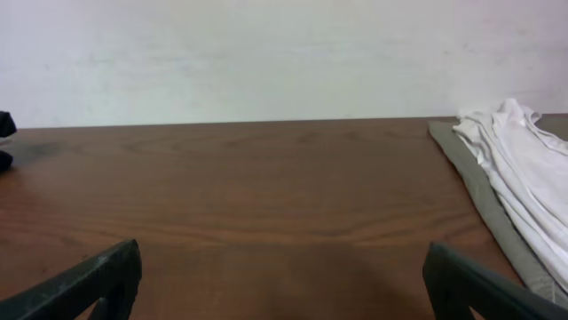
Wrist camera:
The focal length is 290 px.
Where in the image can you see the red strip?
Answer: There isn't a red strip in this view.
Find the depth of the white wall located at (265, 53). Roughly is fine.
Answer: around 22 inches
